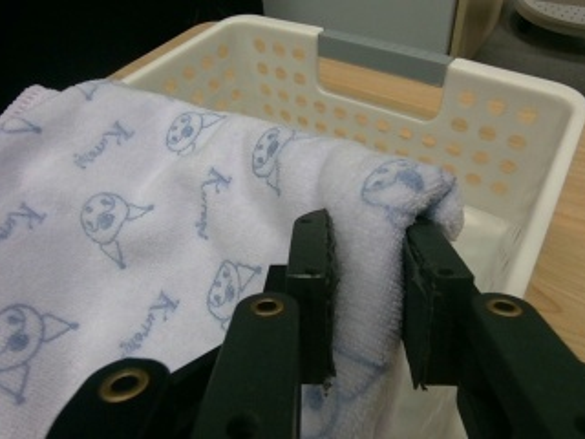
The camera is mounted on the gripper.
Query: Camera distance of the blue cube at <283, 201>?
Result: I don't see any blue cube in this image.
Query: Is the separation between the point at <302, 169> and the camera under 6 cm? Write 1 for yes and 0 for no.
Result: 0
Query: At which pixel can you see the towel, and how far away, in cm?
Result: <105, 238>, 14.9 cm
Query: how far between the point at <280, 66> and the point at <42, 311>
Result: ~19.0 cm
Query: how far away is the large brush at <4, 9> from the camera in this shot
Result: This image doesn't seem to have a large brush in it.
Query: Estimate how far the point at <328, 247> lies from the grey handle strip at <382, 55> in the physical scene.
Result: ~16.1 cm
